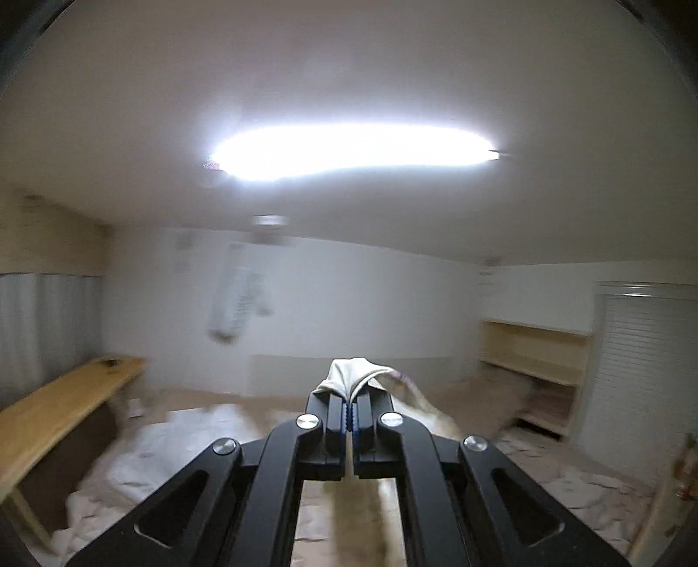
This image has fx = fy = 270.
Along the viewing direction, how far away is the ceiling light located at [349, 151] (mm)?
Approx. 441 mm.
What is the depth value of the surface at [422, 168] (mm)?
Approx. 486 mm.
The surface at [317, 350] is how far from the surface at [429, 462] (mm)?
Approx. 1291 mm.
